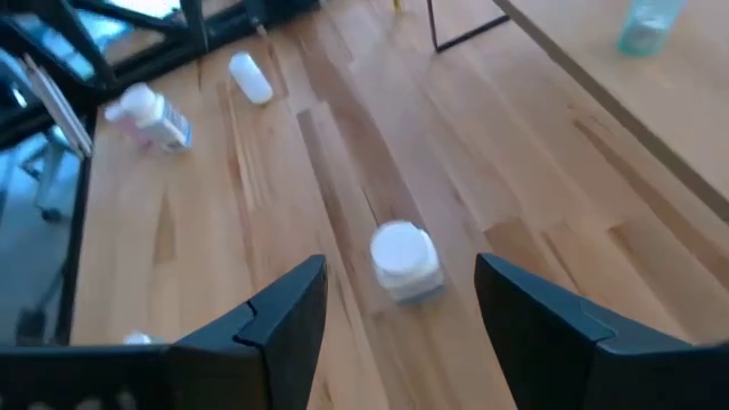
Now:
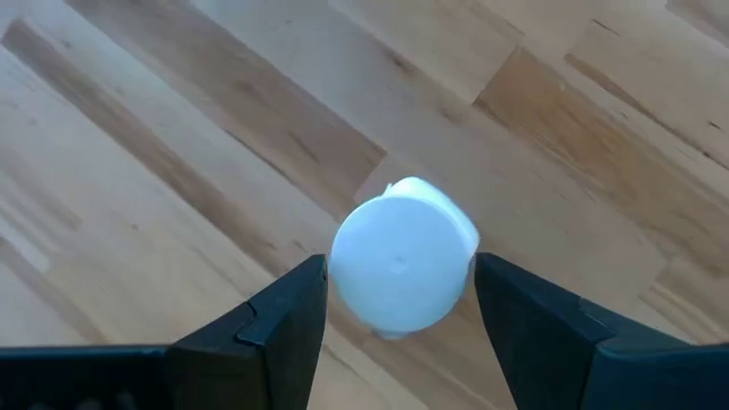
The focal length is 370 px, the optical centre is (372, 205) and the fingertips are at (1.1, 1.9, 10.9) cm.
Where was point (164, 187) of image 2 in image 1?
[321, 201]
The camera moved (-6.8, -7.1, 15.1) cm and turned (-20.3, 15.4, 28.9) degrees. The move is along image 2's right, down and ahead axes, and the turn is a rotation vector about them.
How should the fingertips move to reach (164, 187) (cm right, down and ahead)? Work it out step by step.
In image 1: (321, 201)
Lens distortion: small
Corrected for the turn = (321, 201) rotated by (20.3, -15.4, -28.9) degrees = (180, 120)
Disparity in y = 120 − 187 = -67 px
Pixels from centre = 120 − 205 = -85 px
Depth = (focal length × move down − pixels from centre × move ahead) ÷ disparity = (370 × (-7.1) − (-85) × 15.1) ÷ (-67) = (-2627 − (-1283.5)) ÷ (-67) = -1343.5 ÷ (-67) = 20.1 cm
Right of the camera = (x − centre x) × depth ÷ focal length = (164 − 372) × 20.1 ÷ 370 = -11.3 cm
Down from the camera = (y − centre y) × depth ÷ focal length = (187 − 205) × 20.1 ÷ 370 = -1.0 cm
Offset = (right, down, depth) − fingertips = (-11.3, -1.0, 20.1) − (1.1, 1.9, 10.9) = (-12.4, -2.9, 9.2) cm
Between the fingers? no
